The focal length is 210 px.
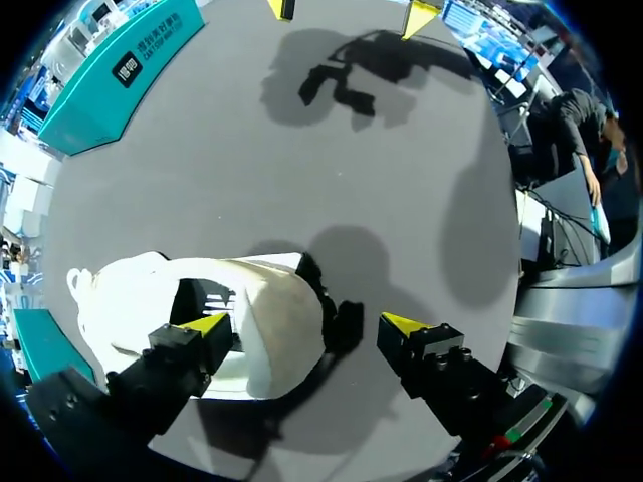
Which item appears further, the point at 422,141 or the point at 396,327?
the point at 422,141

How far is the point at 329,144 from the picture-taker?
198 mm

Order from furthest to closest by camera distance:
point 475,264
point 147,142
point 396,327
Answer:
point 147,142 > point 475,264 > point 396,327

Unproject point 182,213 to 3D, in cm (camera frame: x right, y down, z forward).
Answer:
(-13.7, -2.8, 18.9)

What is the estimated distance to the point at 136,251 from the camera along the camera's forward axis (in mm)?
184

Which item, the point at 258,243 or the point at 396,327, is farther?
the point at 258,243

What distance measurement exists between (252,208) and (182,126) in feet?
0.535

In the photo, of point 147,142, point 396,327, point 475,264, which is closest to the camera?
point 396,327

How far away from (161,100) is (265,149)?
9.14 inches

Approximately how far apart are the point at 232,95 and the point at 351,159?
0.573 ft

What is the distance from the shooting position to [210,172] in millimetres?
195

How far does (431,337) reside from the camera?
62 mm

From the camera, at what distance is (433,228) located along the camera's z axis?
0.611 ft

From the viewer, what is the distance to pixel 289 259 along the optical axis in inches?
6.90

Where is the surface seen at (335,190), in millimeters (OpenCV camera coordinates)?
(19, -46, 191)

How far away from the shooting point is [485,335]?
169 mm

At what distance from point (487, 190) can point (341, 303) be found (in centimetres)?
22.3

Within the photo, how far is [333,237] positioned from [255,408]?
193 mm

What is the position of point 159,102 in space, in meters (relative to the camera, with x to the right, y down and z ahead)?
(-0.245, -0.217, 0.214)

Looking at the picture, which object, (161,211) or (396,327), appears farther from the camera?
(161,211)

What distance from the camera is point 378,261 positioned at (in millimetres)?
183

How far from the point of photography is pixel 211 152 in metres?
0.198

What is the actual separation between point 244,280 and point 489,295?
9.89 inches
